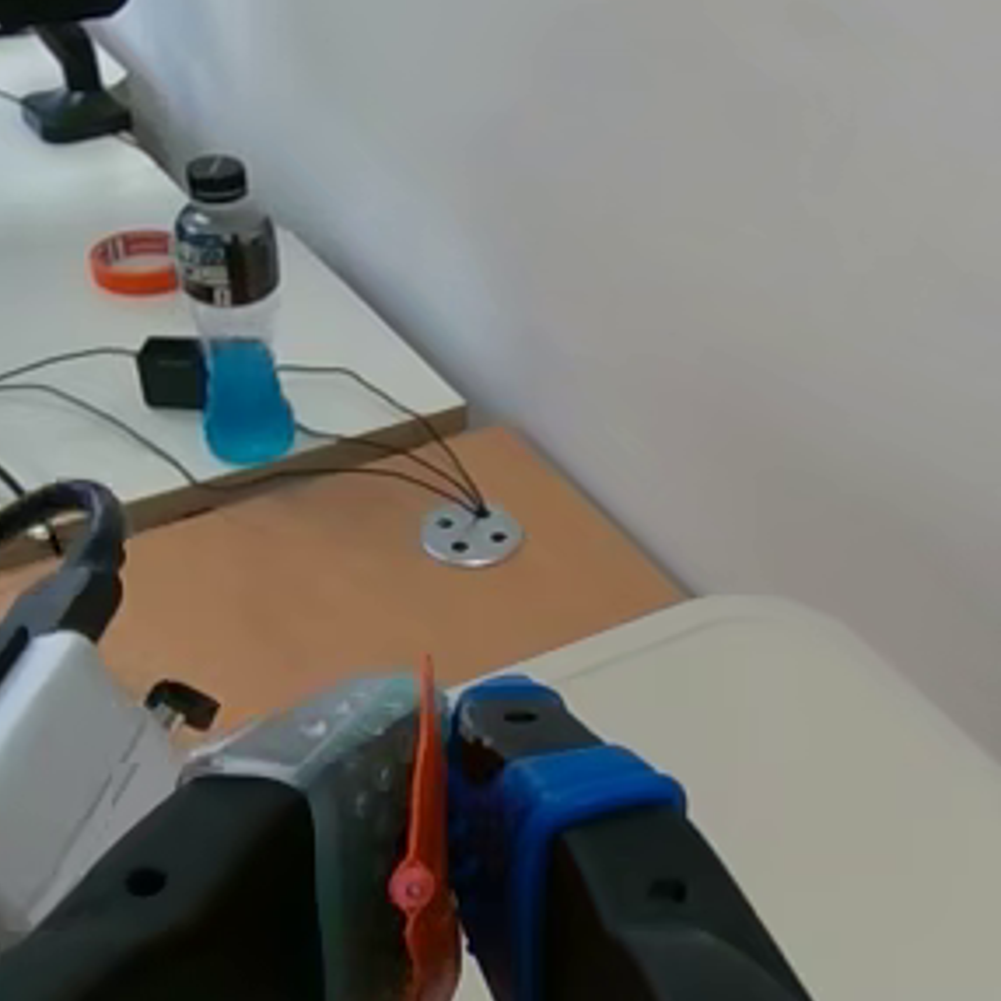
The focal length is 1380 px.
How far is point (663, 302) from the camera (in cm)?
90.0
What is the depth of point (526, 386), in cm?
108.7
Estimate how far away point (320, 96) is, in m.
1.221
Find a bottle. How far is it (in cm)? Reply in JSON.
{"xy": [222, 236], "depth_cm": 92.7}
